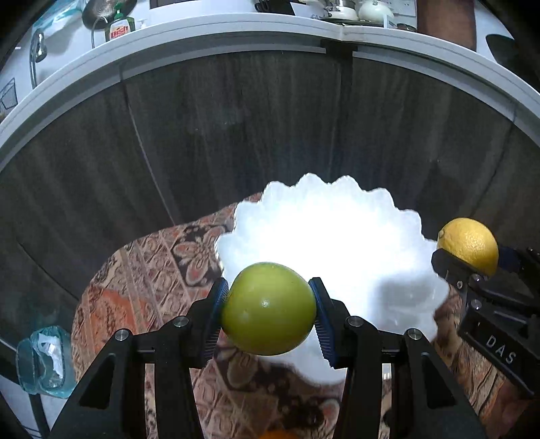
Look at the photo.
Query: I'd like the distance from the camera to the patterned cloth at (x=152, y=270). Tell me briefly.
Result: Somewhere near 10.9 inches.
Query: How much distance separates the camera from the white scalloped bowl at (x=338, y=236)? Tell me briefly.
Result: That's 11.7 inches.
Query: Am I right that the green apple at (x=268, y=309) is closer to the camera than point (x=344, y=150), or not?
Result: yep
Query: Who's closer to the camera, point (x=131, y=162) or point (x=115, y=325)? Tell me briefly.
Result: Pretty sure it's point (x=115, y=325).
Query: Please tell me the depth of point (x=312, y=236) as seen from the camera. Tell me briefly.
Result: 11.8 inches or so.
